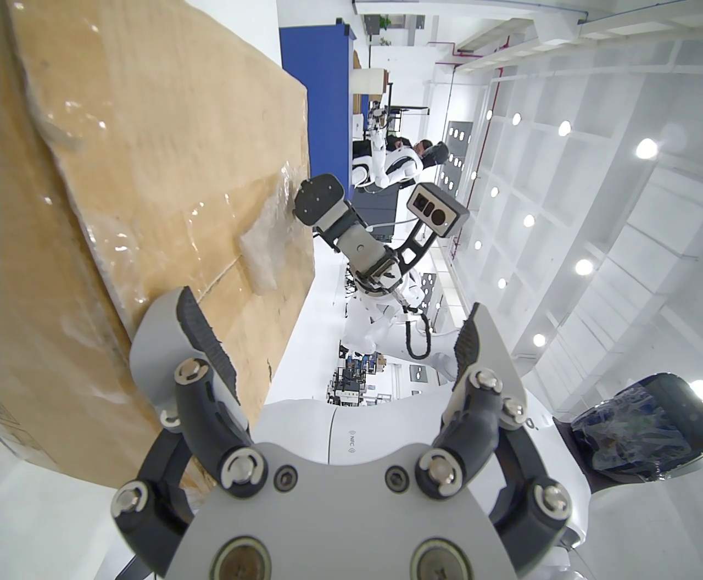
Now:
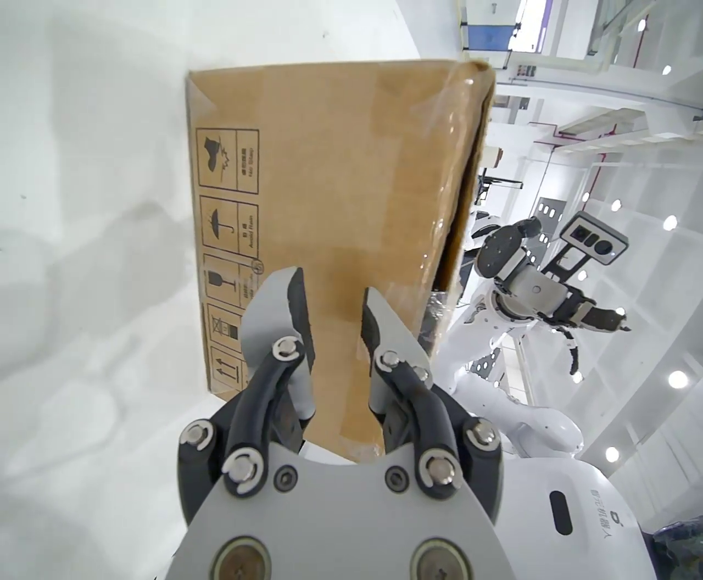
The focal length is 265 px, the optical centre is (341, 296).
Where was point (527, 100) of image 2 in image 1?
[423, 18]
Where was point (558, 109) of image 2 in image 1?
[454, 25]
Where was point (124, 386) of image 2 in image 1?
out of view
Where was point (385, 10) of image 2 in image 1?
out of view
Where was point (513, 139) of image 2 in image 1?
[415, 62]
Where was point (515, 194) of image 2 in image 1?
[426, 121]
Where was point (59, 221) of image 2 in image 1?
out of view
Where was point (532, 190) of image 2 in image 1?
[440, 114]
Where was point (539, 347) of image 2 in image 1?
[467, 264]
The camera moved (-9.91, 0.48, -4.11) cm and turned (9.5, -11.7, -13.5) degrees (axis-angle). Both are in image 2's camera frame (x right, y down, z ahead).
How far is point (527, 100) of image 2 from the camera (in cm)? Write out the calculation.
Match in image 1: (423, 18)
Lens distortion: too large to triangulate
Depth by eye ~ 609.2 cm
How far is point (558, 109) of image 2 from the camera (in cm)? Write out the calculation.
Match in image 1: (454, 25)
Lens distortion: too large to triangulate
Depth by eye ~ 582.5 cm
